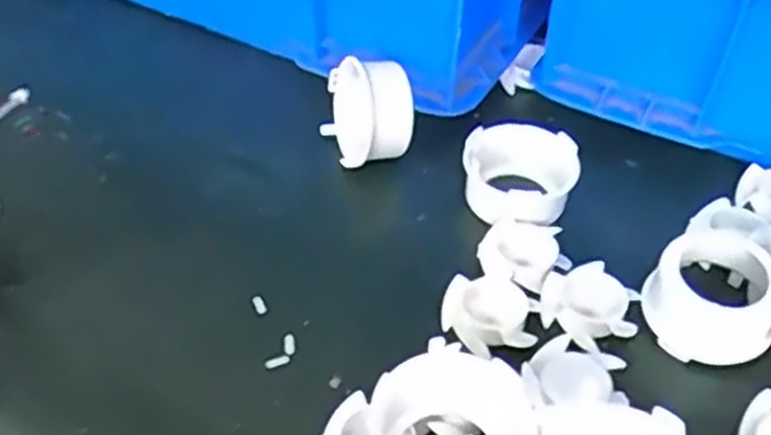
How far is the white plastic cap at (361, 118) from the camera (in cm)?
40.7
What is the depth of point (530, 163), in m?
0.368
